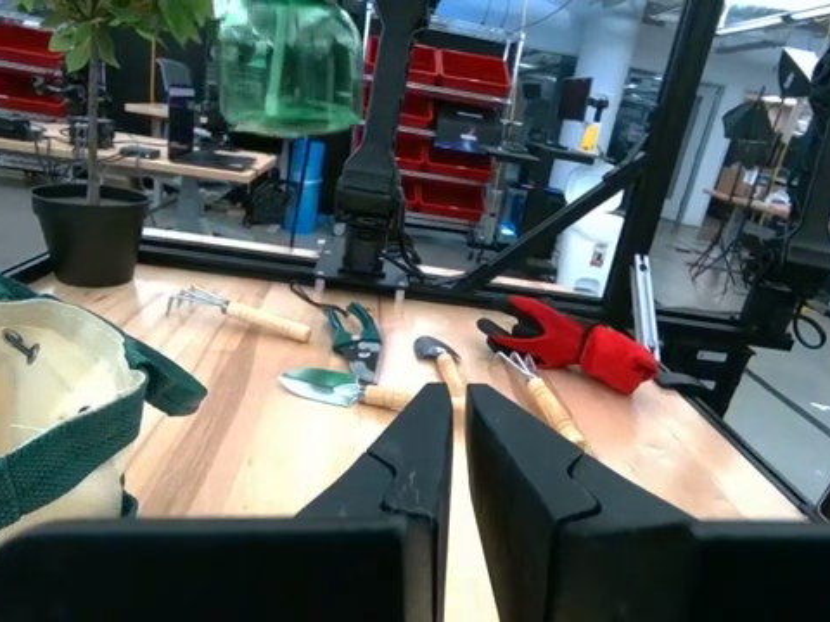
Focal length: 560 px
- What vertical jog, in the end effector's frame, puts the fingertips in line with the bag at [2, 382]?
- 2.5 inches down
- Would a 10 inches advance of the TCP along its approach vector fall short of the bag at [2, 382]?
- no
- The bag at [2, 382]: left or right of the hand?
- left
